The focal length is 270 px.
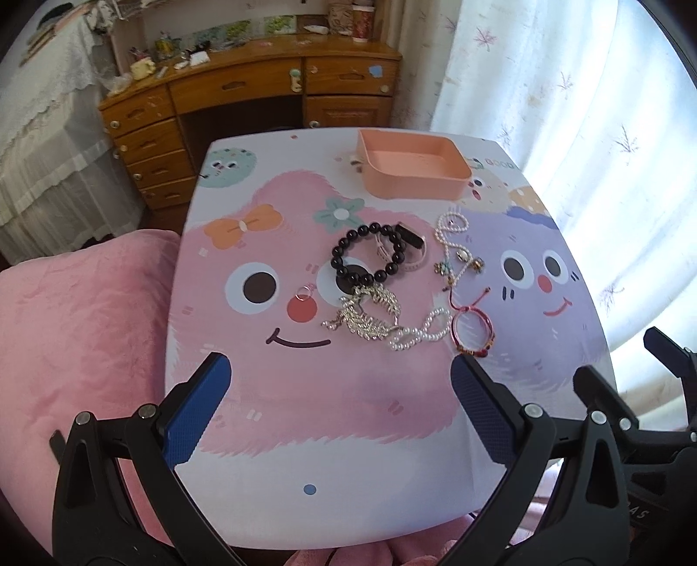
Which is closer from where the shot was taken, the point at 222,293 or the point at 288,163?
the point at 222,293

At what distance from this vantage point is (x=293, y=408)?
0.247m

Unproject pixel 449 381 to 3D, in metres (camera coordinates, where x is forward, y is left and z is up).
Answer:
(0.267, -0.121, -0.121)

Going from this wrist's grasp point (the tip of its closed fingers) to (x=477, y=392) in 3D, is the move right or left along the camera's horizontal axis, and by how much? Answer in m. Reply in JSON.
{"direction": "right", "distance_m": 0.052}

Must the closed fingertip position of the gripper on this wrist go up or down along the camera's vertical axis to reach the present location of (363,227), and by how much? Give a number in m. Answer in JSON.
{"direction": "up", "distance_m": 0.095}

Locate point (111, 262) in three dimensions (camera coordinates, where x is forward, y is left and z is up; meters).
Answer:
(0.444, 0.528, 0.026)

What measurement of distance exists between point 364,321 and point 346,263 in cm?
7.9

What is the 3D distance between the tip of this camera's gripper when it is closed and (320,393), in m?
0.156

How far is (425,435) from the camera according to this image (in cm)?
23.6

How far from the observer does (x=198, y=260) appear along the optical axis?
32.5cm

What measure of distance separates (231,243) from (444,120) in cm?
65.4

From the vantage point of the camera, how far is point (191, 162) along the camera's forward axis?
95.1cm

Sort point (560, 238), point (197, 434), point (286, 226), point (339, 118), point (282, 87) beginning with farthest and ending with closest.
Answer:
point (339, 118), point (282, 87), point (560, 238), point (286, 226), point (197, 434)

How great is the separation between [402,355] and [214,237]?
290 millimetres

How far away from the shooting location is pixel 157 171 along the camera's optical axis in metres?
0.928

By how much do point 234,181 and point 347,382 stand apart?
13.88 inches

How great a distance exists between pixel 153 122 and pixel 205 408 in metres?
1.136

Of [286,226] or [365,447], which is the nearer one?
[365,447]

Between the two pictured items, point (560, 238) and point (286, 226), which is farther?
point (560, 238)

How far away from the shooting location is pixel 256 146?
0.453 metres

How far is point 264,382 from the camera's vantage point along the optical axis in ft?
0.846

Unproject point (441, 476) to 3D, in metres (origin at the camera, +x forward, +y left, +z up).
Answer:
(0.211, -0.106, -0.218)

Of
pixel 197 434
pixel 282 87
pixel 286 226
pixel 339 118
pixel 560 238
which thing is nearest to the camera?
pixel 197 434

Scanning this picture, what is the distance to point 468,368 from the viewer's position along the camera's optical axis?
0.314 ft

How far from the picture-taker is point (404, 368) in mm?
273

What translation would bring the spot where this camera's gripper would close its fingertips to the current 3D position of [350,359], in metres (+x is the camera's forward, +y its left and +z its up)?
(0.146, -0.009, -0.057)

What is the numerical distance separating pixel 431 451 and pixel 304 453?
0.436ft
